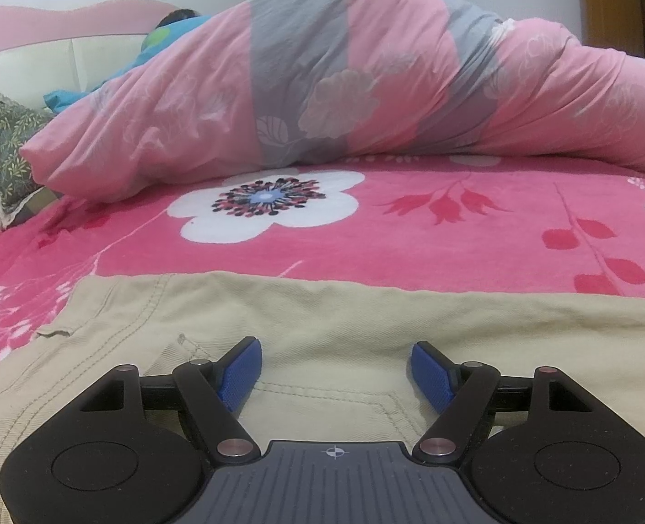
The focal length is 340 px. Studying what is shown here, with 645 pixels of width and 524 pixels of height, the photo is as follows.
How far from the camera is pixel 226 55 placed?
0.373 metres

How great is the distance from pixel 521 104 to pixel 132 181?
0.577 m

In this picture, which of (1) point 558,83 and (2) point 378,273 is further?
(1) point 558,83

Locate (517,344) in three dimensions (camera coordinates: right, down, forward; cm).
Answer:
(9.3, 3.9, 14.2)

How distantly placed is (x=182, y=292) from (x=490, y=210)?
1.036 feet

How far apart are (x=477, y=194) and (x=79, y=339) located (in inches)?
16.36

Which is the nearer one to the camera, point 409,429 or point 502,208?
point 409,429

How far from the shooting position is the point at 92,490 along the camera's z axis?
0.042 m

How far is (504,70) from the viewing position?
0.383 metres

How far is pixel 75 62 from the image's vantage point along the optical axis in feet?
2.134

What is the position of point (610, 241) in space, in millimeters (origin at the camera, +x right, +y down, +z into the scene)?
(299, -24, 264)

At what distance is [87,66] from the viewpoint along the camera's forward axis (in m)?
0.692

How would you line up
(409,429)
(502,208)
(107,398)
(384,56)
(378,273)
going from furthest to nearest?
(384,56)
(502,208)
(378,273)
(409,429)
(107,398)

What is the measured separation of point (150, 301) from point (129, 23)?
3.848ft

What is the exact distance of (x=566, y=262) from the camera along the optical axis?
0.791 feet

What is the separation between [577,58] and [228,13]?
53.5cm

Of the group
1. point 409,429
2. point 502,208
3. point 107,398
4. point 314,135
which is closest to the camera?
point 107,398

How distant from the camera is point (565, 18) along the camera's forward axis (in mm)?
1442

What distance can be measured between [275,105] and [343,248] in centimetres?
24.7

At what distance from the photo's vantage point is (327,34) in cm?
37.6

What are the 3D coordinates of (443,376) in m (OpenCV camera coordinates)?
(0.041, 0.039, 0.107)

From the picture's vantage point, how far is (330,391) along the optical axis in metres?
0.136

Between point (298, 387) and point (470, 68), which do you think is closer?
point (298, 387)
